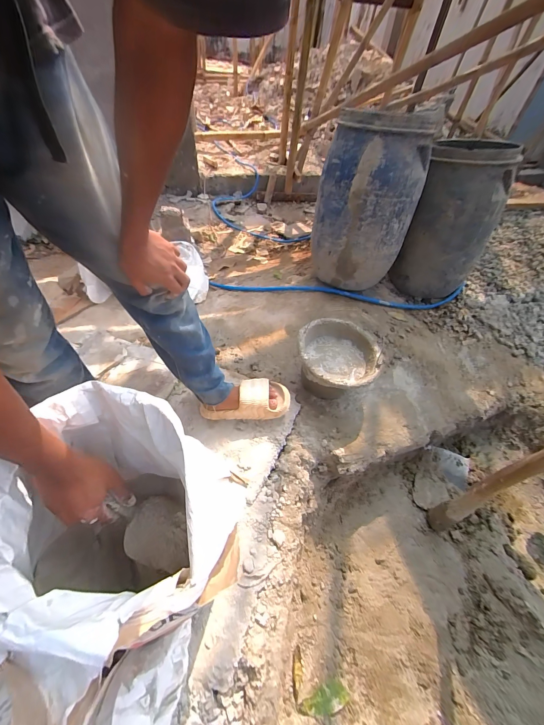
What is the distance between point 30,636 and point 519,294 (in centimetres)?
160.8

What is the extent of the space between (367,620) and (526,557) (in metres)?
0.486

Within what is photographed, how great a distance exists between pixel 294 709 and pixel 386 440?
637mm

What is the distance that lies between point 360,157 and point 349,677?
1424 millimetres

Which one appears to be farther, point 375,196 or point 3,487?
point 375,196

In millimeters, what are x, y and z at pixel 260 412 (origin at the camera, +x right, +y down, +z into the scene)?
(-33, 138, 795)

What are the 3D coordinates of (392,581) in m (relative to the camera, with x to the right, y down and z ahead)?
(0.343, 0.621, 0.820)

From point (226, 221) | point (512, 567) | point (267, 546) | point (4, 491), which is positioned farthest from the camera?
point (226, 221)

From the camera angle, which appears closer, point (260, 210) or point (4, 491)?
point (4, 491)

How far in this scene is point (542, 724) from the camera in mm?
606

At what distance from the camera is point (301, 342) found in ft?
2.752

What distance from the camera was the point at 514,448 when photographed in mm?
1009

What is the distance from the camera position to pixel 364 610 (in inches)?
30.28

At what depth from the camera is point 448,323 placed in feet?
4.049

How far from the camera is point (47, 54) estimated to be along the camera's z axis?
329 mm

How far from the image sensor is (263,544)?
2.206 ft

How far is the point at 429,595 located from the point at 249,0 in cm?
119.2

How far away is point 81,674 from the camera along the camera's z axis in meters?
0.263

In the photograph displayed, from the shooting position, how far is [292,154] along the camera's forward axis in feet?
7.283

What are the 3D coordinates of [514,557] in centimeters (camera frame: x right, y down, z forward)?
(68.5, 55.1, 81.4)

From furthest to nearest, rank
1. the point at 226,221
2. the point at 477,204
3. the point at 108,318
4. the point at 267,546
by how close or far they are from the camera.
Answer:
the point at 226,221, the point at 108,318, the point at 477,204, the point at 267,546

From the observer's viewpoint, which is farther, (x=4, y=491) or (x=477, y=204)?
(x=477, y=204)

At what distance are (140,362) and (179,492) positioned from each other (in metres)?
0.590
